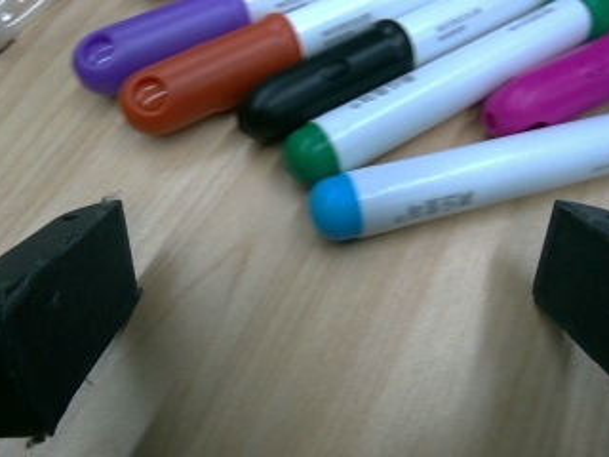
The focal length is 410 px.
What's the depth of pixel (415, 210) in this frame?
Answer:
Roughly 9.0 cm.
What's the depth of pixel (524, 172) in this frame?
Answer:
Roughly 9.2 cm.
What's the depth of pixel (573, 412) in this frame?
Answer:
Roughly 8.7 cm.
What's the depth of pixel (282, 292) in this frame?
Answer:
Roughly 9.6 cm.
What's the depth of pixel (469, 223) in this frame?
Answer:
Roughly 10.3 cm.
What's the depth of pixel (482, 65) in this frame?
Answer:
Roughly 10.2 cm.
